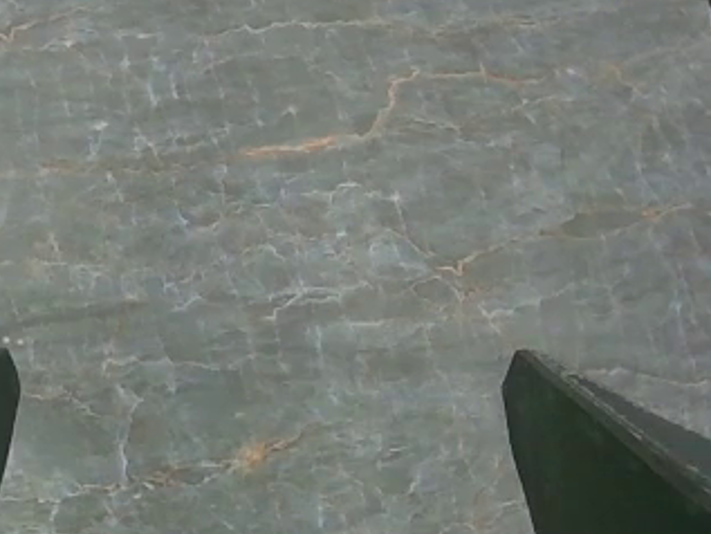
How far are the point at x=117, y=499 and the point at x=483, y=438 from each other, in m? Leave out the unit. 0.184
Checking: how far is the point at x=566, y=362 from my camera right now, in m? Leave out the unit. 0.481
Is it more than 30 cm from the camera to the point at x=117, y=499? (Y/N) Y
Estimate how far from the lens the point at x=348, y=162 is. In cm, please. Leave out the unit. 50.2
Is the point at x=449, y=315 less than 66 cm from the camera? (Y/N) Y
